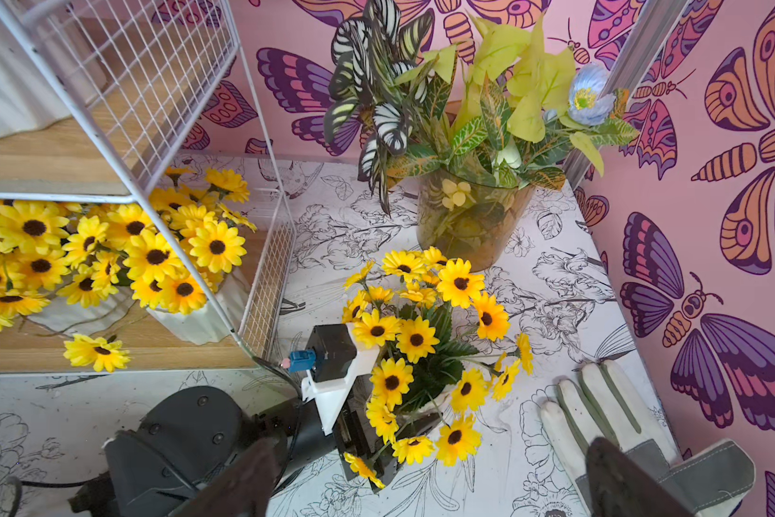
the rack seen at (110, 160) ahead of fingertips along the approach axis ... 9.7 centimeters.
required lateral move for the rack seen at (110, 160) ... Left.
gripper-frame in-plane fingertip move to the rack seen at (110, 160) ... Left 15.7 centimeters, up 6.7 centimeters.
